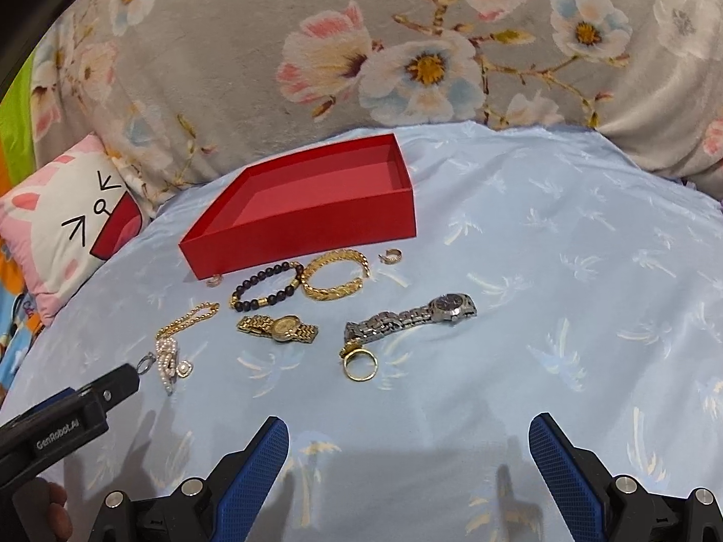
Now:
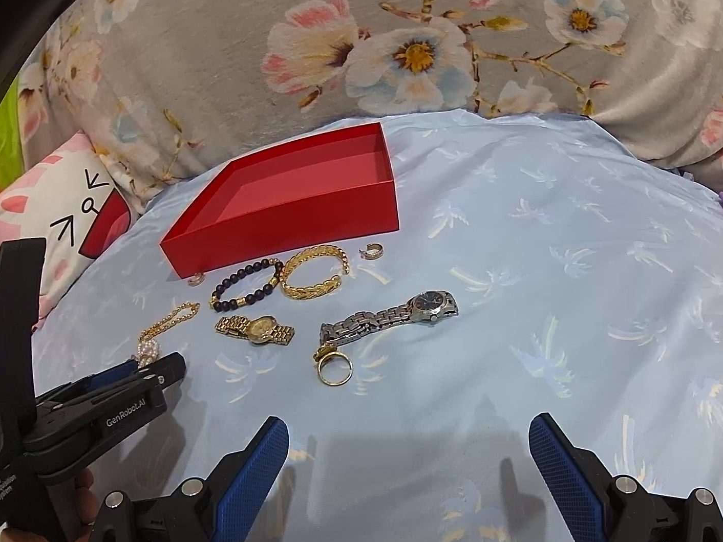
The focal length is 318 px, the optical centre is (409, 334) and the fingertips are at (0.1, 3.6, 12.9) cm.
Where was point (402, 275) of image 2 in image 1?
[421, 279]
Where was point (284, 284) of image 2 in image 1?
[306, 285]
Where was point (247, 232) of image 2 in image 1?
[265, 236]
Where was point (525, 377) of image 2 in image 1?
[541, 373]
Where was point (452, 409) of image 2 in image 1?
[471, 405]
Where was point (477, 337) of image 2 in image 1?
[496, 336]
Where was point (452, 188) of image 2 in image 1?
[465, 197]
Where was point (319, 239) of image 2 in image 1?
[338, 244]
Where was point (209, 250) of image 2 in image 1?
[227, 252]
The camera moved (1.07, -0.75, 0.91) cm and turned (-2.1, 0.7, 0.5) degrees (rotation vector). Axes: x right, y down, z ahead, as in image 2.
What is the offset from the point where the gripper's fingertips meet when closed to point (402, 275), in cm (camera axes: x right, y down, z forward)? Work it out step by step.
Same point in image 1: (421, 279)
Lens distortion: small
With the camera's turn undone = (421, 279) rotated by (2.1, -0.7, -0.5) degrees = (417, 267)
Shift in x = 417 - 402 = 15 px
Pixels from centre = 417 - 409 = 8 px
Depth = (focal length × move right - pixels from centre × move ahead) / shift = (318 × 1.07 - 8 × 0.91) / 15 = (340.26 - 7.28) / 15 = 332.98 / 15 = 22.2 cm
Right of the camera = (x - centre x) × depth / focal length = (402 - 409) × 22.2 / 318 = -0.5 cm
Down from the camera = (y - centre y) × depth / focal length = (275 - 334) × 22.2 / 318 = -4.1 cm
Offset = (right, down, depth) - fingertips = (-0.5, -4.1, 22.2) - (0.1, 3.6, 12.9) = (-0.6, -7.7, 9.3) cm
Between the fingers? no
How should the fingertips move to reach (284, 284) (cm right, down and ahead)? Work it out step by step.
Same point in image 1: (306, 285)
Lens distortion: too large to triangulate
Depth ≈ 22.2 cm
Right of the camera ≈ -9.3 cm
Down from the camera ≈ -3.7 cm
Offset = (right, down, depth) - fingertips = (-9.3, -3.7, 22.2) - (0.1, 3.6, 12.9) = (-9.4, -7.3, 9.3) cm
Between the fingers? no
